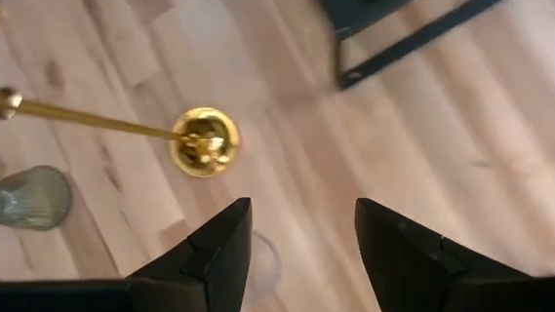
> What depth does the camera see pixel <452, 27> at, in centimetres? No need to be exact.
28 centimetres
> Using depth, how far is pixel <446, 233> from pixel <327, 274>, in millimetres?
112 millimetres
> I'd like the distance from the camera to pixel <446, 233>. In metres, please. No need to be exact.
0.27 metres
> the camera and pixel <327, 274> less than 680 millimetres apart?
yes
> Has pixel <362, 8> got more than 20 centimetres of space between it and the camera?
no
